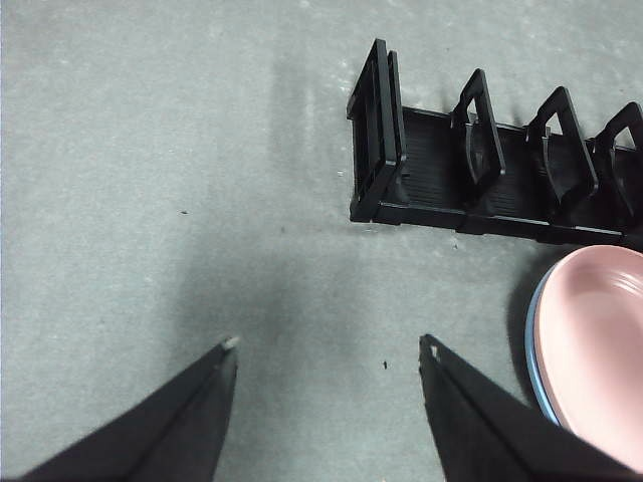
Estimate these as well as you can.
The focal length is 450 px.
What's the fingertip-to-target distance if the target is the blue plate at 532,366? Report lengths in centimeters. 24.8 cm
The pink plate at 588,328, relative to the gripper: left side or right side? Right
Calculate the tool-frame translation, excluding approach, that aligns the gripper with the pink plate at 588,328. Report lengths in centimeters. 20.6 cm to the right and 12.3 cm down
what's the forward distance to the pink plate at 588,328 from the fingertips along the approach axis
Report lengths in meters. 0.214 m
